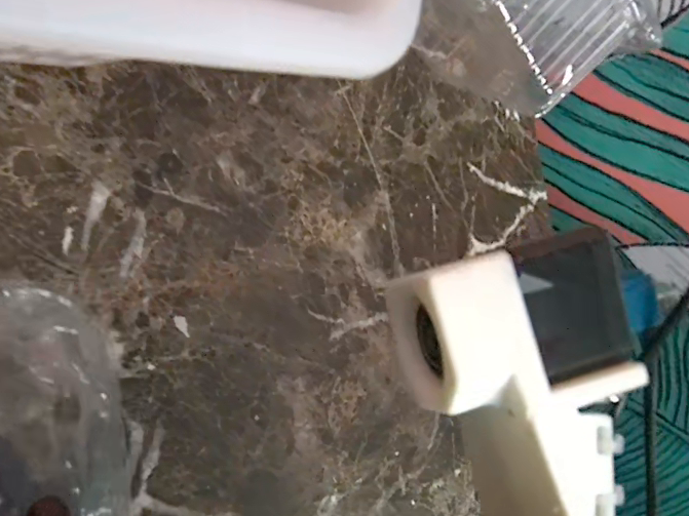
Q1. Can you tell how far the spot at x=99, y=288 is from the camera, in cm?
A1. 22

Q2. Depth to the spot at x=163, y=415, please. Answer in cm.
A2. 23

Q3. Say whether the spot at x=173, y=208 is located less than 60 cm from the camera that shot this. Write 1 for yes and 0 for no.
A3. 1

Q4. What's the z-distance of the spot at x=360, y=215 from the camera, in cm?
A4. 34

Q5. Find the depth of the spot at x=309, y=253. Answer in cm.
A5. 31

